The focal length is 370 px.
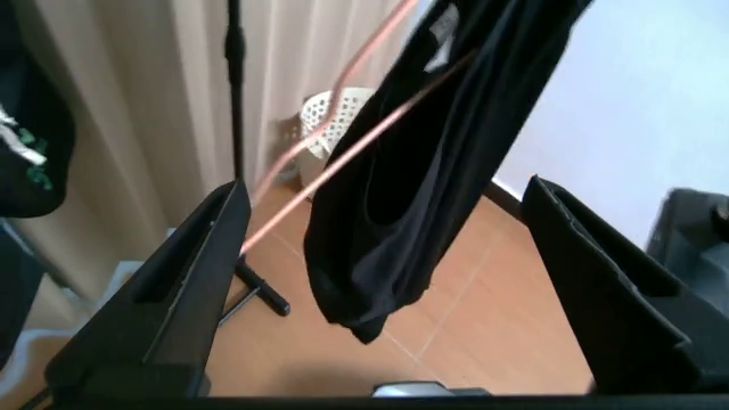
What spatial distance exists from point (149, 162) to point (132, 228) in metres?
0.198

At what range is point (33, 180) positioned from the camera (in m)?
0.553

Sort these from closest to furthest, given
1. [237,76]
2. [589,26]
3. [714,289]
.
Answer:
[714,289] < [237,76] < [589,26]

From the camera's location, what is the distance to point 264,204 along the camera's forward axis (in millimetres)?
1413

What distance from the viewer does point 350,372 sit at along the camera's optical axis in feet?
3.608

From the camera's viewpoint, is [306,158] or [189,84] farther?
[306,158]

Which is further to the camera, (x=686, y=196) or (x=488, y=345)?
(x=488, y=345)

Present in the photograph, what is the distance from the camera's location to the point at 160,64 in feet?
2.497

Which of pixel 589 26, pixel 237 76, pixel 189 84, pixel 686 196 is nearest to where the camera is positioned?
pixel 686 196

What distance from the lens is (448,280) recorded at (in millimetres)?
1390

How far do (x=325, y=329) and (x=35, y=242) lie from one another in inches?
30.20

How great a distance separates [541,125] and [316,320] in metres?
1.071

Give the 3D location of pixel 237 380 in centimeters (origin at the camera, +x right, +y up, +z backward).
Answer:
(-34.2, -48.6, -101.8)

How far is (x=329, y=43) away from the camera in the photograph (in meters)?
1.165

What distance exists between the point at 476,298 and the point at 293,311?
2.219 feet

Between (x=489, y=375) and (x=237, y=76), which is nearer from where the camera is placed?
(x=237, y=76)

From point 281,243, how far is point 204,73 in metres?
0.623

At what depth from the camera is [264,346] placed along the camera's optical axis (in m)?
1.089

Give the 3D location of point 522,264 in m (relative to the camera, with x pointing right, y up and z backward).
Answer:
(0.667, -0.244, -1.523)

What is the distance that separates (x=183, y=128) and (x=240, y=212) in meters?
0.874

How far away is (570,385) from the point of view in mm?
1240

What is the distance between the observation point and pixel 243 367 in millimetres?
1042

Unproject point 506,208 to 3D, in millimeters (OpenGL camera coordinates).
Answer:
(659, -14, -1673)
